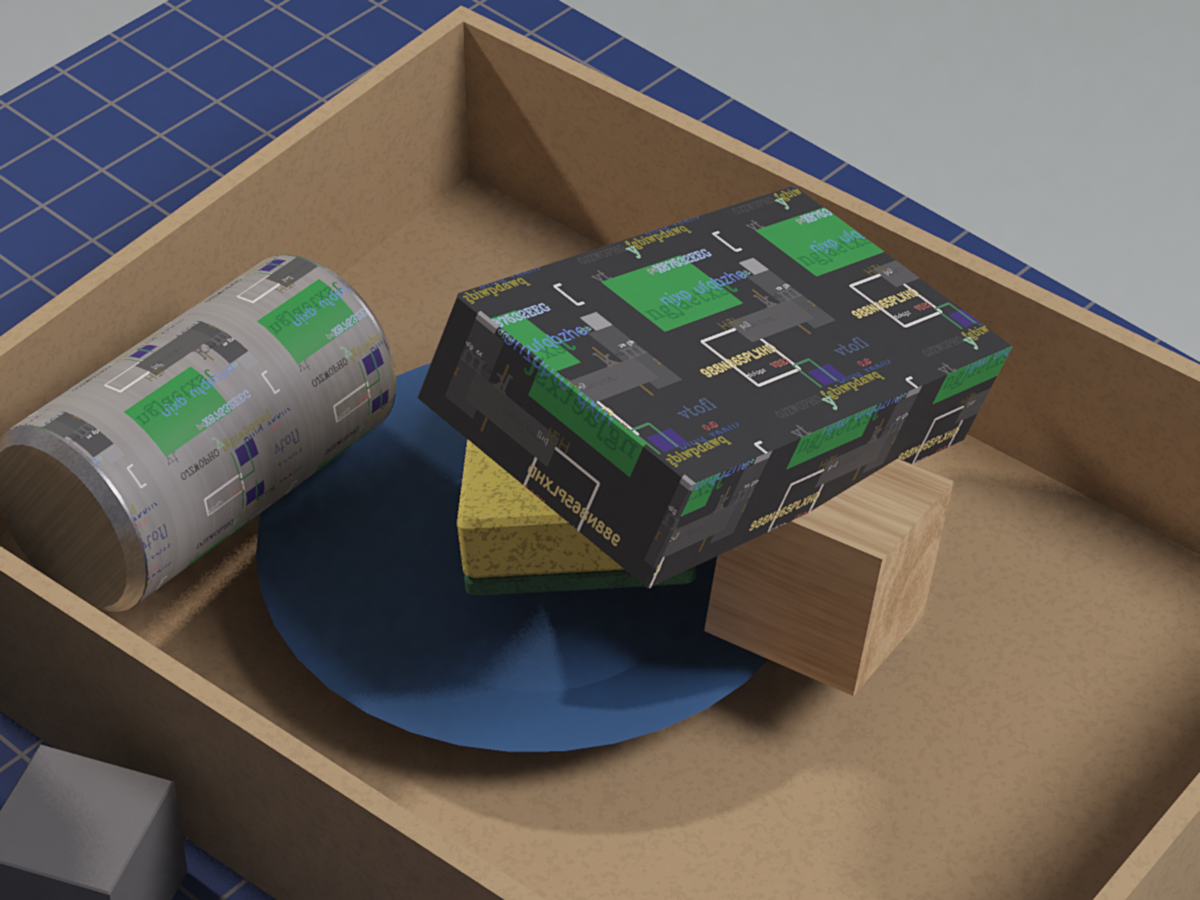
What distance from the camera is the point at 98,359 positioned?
99.8 centimetres

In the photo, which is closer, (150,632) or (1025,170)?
(150,632)

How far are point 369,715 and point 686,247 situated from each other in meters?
0.178

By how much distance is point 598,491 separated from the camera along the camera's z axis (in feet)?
2.744

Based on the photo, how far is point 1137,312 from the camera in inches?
91.61

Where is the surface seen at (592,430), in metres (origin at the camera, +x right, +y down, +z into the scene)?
(-0.002, -0.005, 0.832)

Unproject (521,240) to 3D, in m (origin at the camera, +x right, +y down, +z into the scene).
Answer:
(-0.029, -0.077, 1.107)

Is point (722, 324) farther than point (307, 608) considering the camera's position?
No

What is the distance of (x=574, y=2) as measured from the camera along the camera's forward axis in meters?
2.614

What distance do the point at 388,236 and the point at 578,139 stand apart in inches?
3.26

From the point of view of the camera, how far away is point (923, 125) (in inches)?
98.13

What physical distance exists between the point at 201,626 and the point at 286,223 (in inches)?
6.30

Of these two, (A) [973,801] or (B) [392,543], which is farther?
(B) [392,543]

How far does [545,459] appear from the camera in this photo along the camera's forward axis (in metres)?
0.846

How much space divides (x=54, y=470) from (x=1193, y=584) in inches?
14.59

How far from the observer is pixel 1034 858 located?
903mm

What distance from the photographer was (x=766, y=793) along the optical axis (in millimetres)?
921
